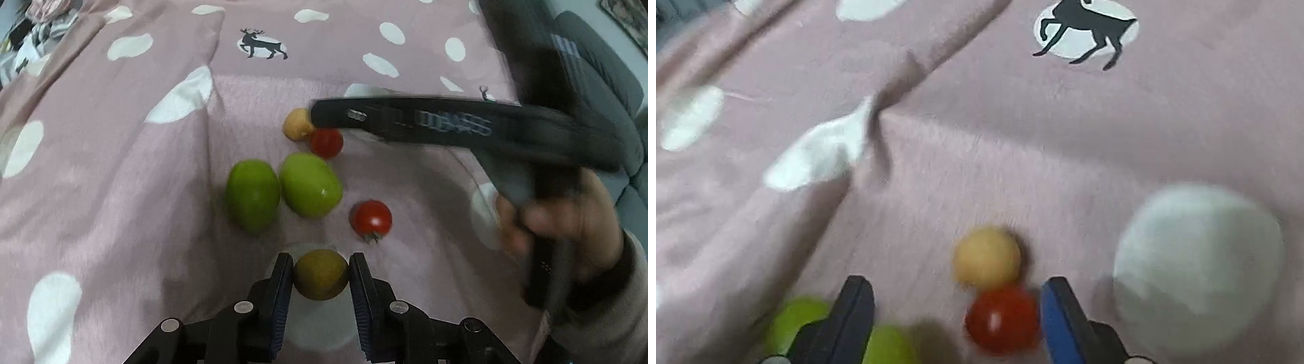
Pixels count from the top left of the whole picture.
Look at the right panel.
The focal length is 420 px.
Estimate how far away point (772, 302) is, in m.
0.172
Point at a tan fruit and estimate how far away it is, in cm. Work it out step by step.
Pixel: (987, 257)
Opposite edges: (952, 265), (1024, 251)
Span in pixels = sqrt((1024 - 952)**2 + (265 - 251)**2) = 73 px
Physical span ~ 2.9 cm
Distance from the camera = focal length * physical span / span in pixels = 420 * 2.9 / 73 = 16.7 cm
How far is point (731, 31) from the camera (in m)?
0.352
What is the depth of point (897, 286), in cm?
18.4
